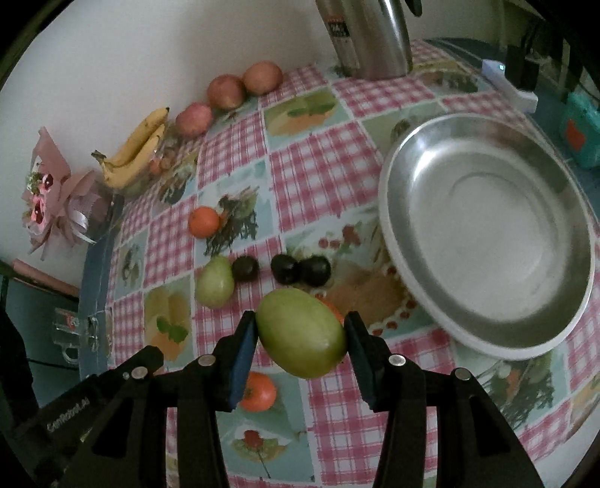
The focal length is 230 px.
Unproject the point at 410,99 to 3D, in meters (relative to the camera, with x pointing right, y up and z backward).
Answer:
(0.148, 0.209, -0.224)

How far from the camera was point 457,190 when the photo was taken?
0.568 ft

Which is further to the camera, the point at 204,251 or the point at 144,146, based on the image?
the point at 144,146

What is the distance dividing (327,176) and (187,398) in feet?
0.749

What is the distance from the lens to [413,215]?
7.11 inches

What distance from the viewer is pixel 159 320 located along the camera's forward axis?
264 mm

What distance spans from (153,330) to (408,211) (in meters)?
0.340

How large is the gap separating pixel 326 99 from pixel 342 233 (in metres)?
0.221

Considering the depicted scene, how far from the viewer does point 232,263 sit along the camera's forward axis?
0.797 ft

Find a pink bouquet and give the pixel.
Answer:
(52, 195)

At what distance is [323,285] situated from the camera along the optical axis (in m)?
0.198

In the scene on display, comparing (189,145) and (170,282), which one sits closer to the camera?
(170,282)

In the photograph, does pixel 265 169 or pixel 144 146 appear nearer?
pixel 265 169

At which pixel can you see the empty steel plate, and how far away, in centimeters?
(487,233), 15.2 centimeters

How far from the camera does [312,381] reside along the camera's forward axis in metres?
0.173

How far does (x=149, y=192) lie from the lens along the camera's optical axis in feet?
1.284

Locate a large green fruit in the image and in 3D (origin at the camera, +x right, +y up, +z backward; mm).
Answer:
(302, 332), at (1, -32, -97)

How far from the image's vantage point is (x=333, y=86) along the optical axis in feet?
0.942

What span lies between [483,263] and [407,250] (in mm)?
75

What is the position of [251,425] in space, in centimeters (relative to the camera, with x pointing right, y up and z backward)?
(-4.6, -15.9, -17.3)
